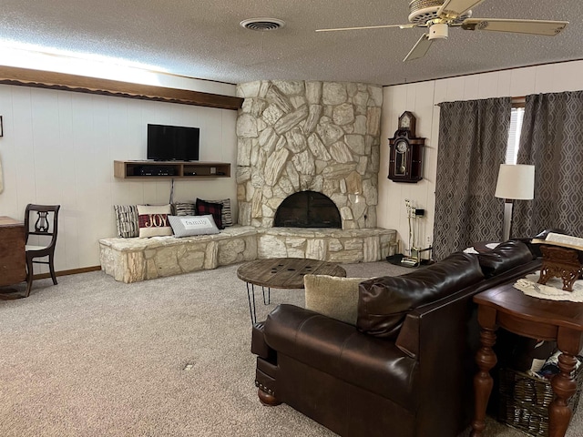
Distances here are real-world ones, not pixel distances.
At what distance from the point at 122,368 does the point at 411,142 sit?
4539mm

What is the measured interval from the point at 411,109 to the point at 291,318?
461 centimetres

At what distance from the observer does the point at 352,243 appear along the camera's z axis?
6.06 metres

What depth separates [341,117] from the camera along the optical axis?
6246 millimetres

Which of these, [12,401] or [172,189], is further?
[172,189]

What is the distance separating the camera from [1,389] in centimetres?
268

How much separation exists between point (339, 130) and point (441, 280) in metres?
4.48

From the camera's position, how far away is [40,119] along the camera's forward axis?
191 inches

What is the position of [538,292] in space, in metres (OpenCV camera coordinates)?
(1.18, 0.35, 2.13)

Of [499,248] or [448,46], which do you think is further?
[448,46]

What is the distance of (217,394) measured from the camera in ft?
8.73

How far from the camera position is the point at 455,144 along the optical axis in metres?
5.53

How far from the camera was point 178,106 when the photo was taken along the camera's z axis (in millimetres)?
5918

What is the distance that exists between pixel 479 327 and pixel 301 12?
240cm

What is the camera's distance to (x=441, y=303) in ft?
6.46

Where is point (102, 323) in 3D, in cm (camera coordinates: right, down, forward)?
(-159, 88, 374)

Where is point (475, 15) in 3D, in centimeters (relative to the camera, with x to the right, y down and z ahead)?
(135, -149, 326)

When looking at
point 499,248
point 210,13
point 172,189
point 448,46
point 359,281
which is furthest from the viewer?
point 172,189

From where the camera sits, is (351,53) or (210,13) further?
(351,53)

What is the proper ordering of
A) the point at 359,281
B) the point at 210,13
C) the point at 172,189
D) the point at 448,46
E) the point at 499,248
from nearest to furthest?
the point at 359,281 → the point at 499,248 → the point at 210,13 → the point at 448,46 → the point at 172,189

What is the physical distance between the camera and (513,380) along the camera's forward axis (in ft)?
7.79

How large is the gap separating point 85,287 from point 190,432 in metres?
2.98

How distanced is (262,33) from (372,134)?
9.93ft
